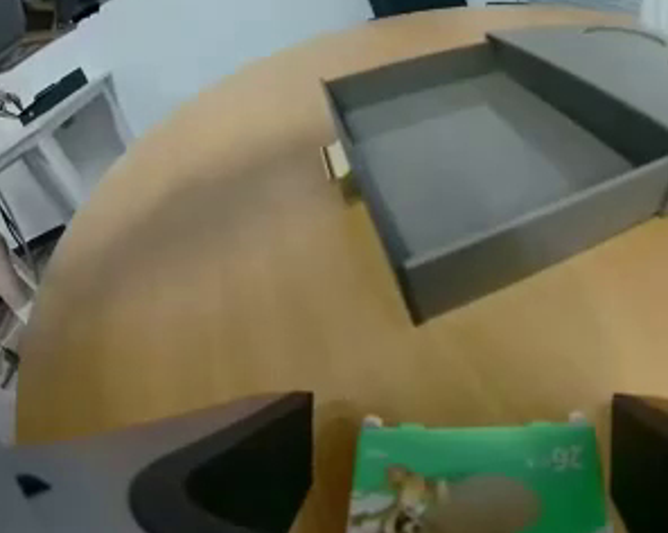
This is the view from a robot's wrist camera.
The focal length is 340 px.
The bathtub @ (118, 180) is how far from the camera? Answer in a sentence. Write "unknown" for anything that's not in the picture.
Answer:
unknown
